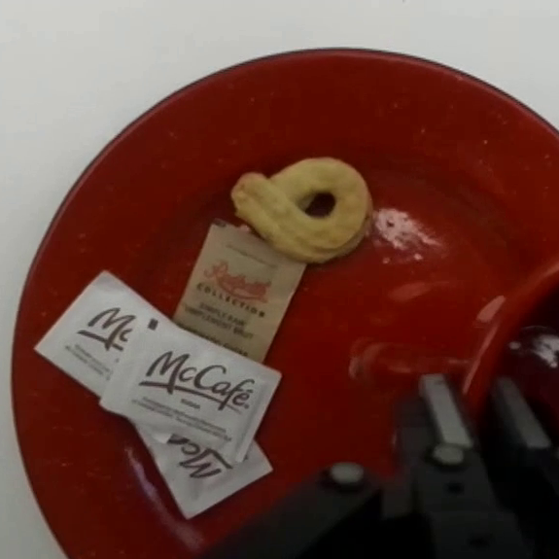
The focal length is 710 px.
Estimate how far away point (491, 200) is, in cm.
28.5
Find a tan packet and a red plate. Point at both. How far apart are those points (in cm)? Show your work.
Tan packet: at (243, 278), depth ≈ 29.0 cm
Red plate: at (490, 195), depth ≈ 28.5 cm
Difference in the image plane ≈ 10.4 cm
Depth difference = 29.0 − 28.5 = 0.5 cm
Straight-line distance = √(difference in the image plane² + depth difference²) = √(10.4² + 0.5²) = 10.4 cm
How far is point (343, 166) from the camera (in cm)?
28.1
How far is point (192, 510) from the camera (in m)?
0.296
